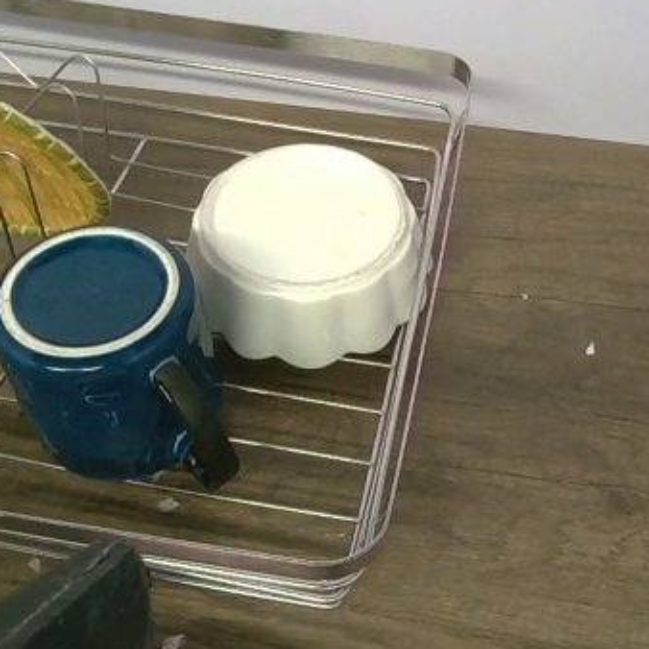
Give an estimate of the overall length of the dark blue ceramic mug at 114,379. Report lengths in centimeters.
roughly 11cm
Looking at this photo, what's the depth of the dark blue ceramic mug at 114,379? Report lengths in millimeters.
roughly 291mm
